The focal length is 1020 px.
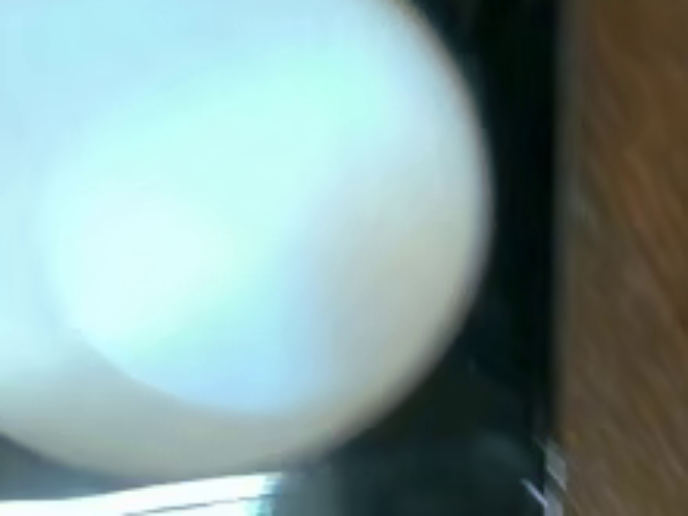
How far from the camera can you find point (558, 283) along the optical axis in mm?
106

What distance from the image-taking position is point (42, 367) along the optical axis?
0.324 feet

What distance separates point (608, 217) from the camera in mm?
107

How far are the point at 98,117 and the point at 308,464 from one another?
0.043 metres

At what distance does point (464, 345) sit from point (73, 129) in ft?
0.146

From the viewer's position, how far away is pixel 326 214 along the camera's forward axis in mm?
94

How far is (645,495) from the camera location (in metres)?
0.125

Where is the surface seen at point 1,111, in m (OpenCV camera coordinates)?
(-0.030, -0.013, 0.087)

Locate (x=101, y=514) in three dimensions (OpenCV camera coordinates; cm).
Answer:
(-2.6, 2.7, 10.8)

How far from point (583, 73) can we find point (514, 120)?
0.010 m

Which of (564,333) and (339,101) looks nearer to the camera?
(339,101)

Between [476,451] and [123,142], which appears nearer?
[123,142]

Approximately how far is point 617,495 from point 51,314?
7.0cm

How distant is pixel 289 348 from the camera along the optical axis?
10.1 cm

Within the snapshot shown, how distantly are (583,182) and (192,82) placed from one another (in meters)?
0.042

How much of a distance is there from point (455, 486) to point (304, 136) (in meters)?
0.044

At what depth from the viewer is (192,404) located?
103mm

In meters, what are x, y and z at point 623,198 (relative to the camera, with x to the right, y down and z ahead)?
(0.029, -0.006, 0.107)

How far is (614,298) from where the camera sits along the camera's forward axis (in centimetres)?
11.2

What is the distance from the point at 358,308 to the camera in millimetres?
99
